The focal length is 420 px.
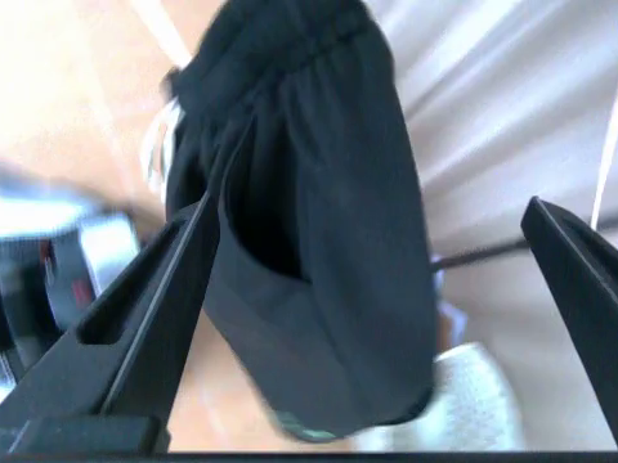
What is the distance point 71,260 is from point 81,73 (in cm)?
59.1

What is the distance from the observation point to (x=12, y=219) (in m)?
0.859

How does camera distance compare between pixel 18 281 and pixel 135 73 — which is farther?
pixel 135 73

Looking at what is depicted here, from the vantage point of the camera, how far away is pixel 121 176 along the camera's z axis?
1.147 meters

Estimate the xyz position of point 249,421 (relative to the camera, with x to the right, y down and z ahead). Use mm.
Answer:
(-150, 484, 1077)

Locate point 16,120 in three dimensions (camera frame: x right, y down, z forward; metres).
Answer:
(-0.734, -0.281, 1.099)

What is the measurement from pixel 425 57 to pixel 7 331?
3.646ft

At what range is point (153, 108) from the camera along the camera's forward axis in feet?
3.940

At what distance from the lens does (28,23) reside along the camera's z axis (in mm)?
1145

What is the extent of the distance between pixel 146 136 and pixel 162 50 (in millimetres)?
270

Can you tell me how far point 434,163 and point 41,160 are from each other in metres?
1.057

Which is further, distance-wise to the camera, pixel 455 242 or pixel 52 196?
pixel 455 242

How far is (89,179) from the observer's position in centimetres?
112.6

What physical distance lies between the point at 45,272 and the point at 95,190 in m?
0.331

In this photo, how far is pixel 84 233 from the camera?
2.823 feet

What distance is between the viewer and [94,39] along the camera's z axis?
118.7 cm

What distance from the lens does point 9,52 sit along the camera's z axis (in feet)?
3.677

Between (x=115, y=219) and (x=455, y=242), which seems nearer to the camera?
(x=115, y=219)

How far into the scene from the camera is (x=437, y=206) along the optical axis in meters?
1.322

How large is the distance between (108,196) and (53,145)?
0.182m

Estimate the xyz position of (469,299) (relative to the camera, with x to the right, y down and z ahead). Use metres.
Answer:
(0.525, 0.219, 1.327)
